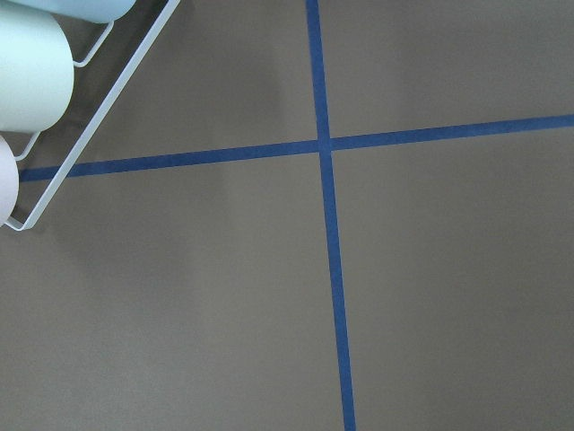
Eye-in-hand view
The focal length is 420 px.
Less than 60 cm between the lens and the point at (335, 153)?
yes
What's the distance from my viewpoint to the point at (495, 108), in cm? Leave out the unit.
33.4
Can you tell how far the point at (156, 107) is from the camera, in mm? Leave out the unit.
330
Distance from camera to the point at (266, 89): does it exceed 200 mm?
yes
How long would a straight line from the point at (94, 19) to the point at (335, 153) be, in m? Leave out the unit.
0.189
